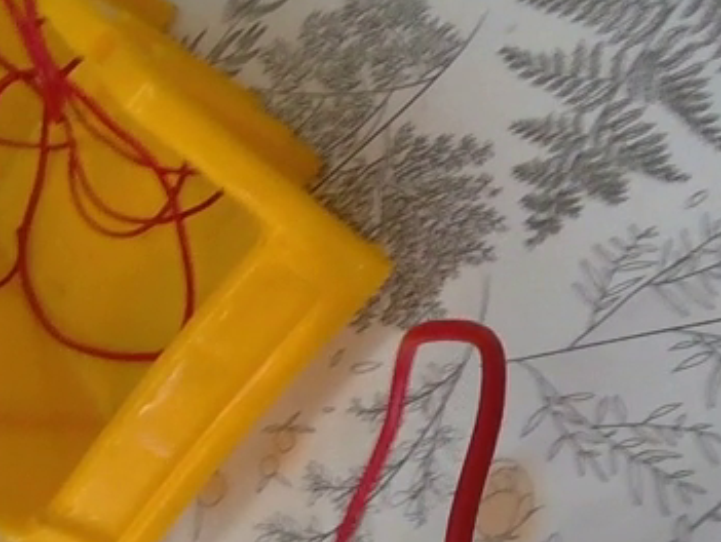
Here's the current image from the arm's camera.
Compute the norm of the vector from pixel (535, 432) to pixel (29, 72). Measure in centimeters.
21.6

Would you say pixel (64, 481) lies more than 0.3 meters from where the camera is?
No.

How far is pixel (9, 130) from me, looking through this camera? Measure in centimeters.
30.2

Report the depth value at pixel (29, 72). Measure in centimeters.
29.3

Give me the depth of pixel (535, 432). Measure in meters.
0.188

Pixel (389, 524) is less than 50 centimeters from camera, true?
Yes.

